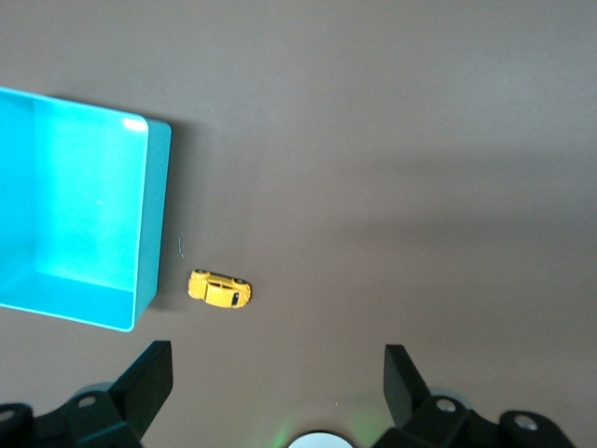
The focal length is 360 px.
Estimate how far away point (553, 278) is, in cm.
59.5
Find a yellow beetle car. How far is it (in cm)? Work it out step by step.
Location: (222, 291)
Opposite edges: (189, 283), (250, 297)
Size in the image = √((250 − 189)² + (297 − 283)²) = 63 px
Real size ≈ 10.6 cm
Depth = focal length × real size / size in the image = 360 × 10.6 / 63 = 60.6 cm
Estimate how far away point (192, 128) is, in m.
0.56
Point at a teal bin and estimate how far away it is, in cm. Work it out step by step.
Location: (84, 168)
Opposite edges: (66, 319), (86, 105)
Size in the image = √((86 − 66)² + (319 − 105)²) = 215 px
Real size ≈ 33.3 cm
Depth = focal length × real size / size in the image = 360 × 33.3 / 215 = 55.8 cm
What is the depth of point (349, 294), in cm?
62.1
